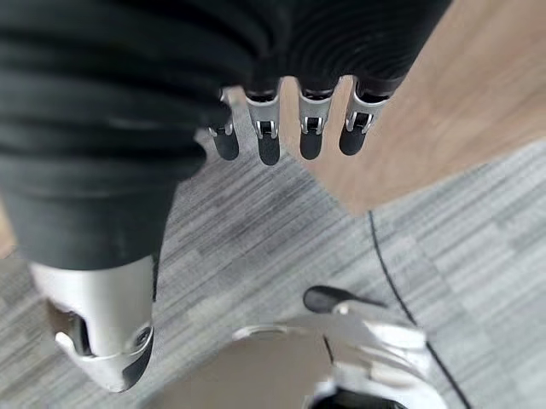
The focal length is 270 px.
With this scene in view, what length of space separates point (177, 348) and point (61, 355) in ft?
1.069

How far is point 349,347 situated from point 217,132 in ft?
0.582

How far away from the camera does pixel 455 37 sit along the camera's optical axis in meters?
0.135

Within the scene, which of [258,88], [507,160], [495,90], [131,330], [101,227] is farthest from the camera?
[507,160]

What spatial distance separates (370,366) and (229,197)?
1.688 ft

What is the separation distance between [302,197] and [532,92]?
499 mm

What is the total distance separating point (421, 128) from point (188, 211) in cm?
55.6

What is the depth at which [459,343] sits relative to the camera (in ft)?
1.884

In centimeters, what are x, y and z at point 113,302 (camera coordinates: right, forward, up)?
(-4.1, 7.6, -2.4)

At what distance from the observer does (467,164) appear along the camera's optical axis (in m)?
0.202

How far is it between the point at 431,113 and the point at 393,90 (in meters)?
0.114

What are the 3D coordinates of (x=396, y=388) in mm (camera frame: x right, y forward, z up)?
(94, 185, -118)

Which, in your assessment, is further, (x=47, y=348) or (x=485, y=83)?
(x=47, y=348)

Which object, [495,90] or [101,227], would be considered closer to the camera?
[101,227]

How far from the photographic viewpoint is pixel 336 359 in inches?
7.47

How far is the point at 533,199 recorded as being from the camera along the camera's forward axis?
1.814ft

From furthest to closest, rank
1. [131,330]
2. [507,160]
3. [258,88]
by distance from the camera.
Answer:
[507,160] → [258,88] → [131,330]

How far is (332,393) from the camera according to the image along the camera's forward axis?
6.85 inches

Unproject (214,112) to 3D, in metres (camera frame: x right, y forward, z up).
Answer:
(-0.011, 0.067, 0.027)

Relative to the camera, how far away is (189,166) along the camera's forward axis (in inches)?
2.65

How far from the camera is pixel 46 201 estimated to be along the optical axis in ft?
0.183

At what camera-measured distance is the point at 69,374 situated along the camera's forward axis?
0.709 m
